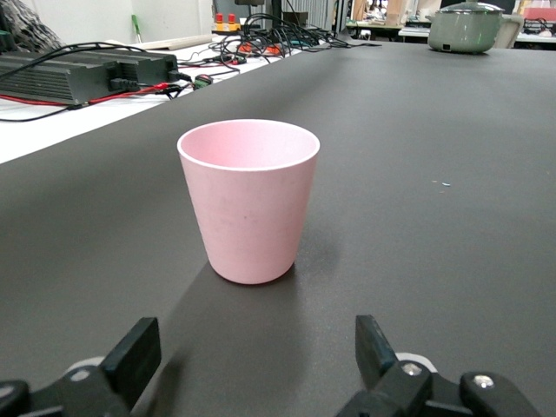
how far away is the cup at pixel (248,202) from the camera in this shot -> about 163 mm
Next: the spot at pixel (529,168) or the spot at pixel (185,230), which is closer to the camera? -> the spot at pixel (185,230)
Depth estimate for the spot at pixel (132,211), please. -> about 273 mm
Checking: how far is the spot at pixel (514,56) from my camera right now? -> about 1252 mm
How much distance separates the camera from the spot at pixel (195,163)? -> about 159 mm
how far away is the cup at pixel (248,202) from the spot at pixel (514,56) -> about 1523 mm
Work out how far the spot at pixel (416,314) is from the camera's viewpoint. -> about 186 mm
